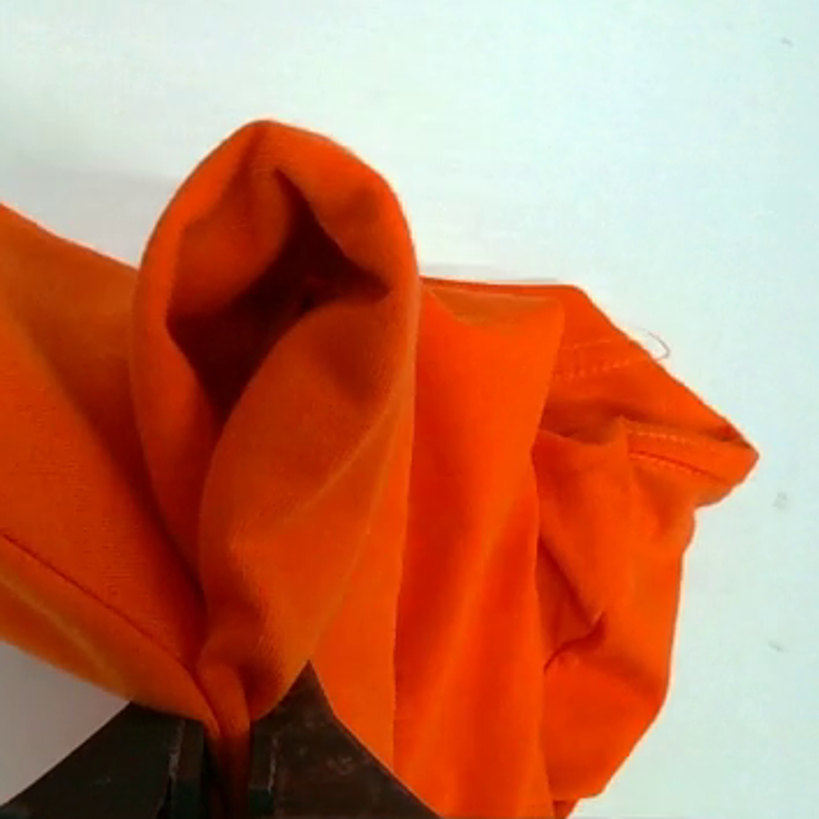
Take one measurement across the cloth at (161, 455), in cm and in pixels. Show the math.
Actual size ≈ 7.4 cm
Edge pixels: (45, 657), (338, 148)
Size in pixels = √((338 - 45)² + (657 - 148)²) = 587 px
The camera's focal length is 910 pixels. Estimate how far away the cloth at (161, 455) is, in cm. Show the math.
Distance from the camera = focal length · actual size / size in pixels = 910 · 7.4 / 587 = 11.5 cm
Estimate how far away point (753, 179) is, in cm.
29.6
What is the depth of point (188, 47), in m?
0.23
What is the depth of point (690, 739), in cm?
29.9
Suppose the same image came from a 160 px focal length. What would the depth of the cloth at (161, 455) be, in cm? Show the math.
Distance from the camera = focal length · actual size / size in pixels = 160 · 7.4 / 587 = 2.0 cm
